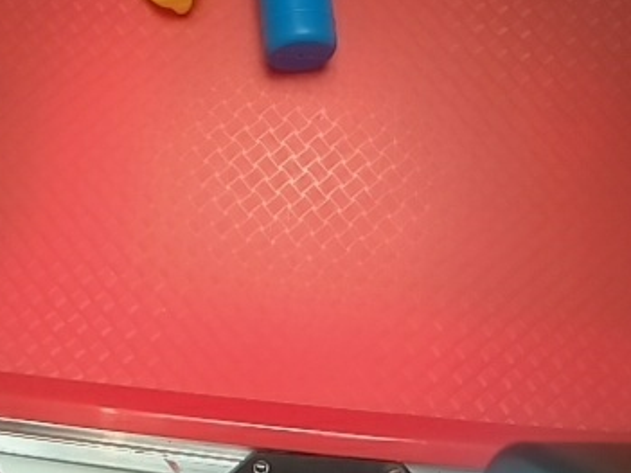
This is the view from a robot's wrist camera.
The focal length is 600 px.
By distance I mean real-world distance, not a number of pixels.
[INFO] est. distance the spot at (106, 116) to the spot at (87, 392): 13.2 cm
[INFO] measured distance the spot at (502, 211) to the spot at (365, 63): 9.6 cm
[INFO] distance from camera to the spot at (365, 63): 29.7 cm
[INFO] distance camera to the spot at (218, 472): 26.6 cm
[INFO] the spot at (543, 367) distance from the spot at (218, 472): 16.0 cm
